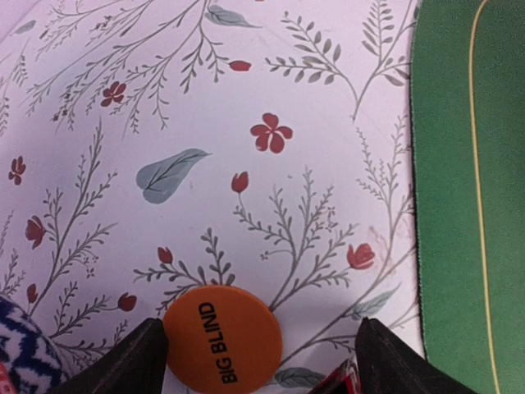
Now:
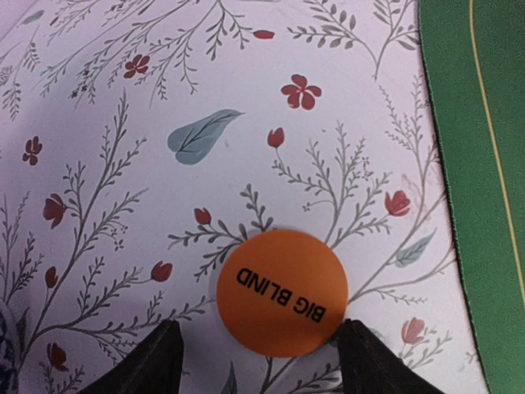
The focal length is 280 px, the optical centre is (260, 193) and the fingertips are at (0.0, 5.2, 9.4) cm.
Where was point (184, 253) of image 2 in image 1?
[148, 288]
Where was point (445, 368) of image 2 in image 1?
out of view
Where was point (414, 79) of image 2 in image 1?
[397, 120]
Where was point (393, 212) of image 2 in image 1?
[355, 265]
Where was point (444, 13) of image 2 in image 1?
[441, 41]
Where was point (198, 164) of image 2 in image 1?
[164, 204]
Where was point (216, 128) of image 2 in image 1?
[182, 168]
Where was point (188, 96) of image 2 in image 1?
[158, 131]
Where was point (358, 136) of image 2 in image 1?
[326, 184]
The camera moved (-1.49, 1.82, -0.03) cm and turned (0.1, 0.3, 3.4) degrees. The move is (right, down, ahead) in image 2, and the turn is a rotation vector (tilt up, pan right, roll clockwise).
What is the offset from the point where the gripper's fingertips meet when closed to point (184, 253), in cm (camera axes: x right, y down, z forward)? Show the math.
In image 1: (148, 288)
Lens distortion: too large to triangulate
Depth by eye ~ 10.3 cm
Right of the camera = (x - centre x) * depth / focal length = (184 - 260) * 10.3 / 280 = -2.8 cm
Down from the camera = (y - centre y) * depth / focal length = (253 - 193) * 10.3 / 280 = 2.2 cm
Offset = (right, down, depth) - fingertips = (-2.8, 2.2, 10.3) - (0.0, 5.2, 9.4) = (-2.8, -3.0, 0.9) cm
Between the fingers? no
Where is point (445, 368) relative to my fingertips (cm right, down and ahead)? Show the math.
In image 1: out of view, so can't triangulate
Depth by eye ~ 8.8 cm
Right of the camera ~ 8.1 cm
Down from the camera ~ 7.7 cm
Offset = (right, down, depth) - fingertips = (8.1, 7.7, 8.8) - (0.0, 5.2, 9.4) = (8.1, 2.5, -0.6) cm
Between the fingers? no
